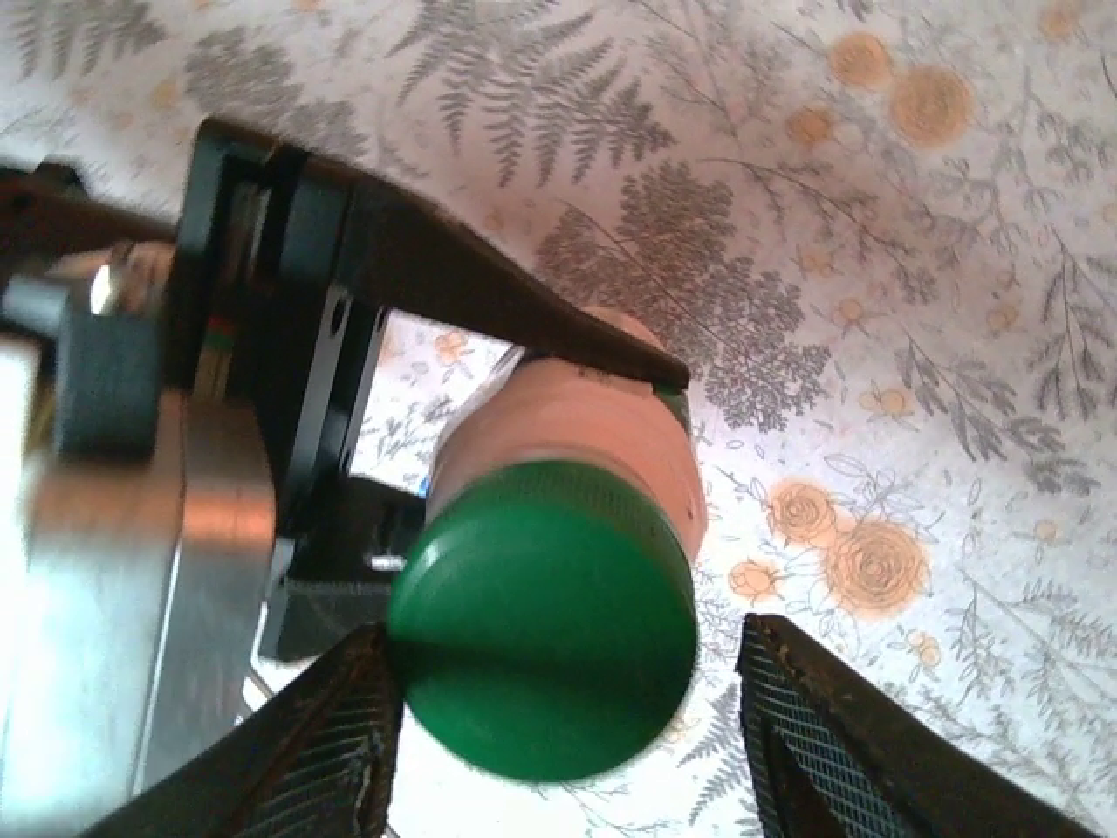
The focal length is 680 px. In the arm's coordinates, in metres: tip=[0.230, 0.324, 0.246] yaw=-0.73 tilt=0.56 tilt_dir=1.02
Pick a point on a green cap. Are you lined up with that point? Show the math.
Green cap: pixel (541, 638)
Spot straight below the gripper: (575, 652)
Gap right in the image ≈ -0.003 m
Gap up in the image ≈ 0.006 m
Image right, in the arm's axes = (cos(yaw), sin(yaw)) = (cos(-0.73), sin(-0.73)) = (0.745, -0.667)
Image up, in the arm's axes = (-sin(yaw), cos(yaw)) = (0.667, 0.745)
Move = gap right × image right + gap up × image up = -0.003 × (0.745, -0.667) + 0.006 × (0.667, 0.745) = (0.002, 0.006) m
New position = tip + move = (0.230, 0.324) + (0.002, 0.006) = (0.232, 0.330) m
Distance to move = √(0.002² + 0.006²) = 0.006 m
Lined up (within 0.02 m)? 0.006 < 0.02, so yes
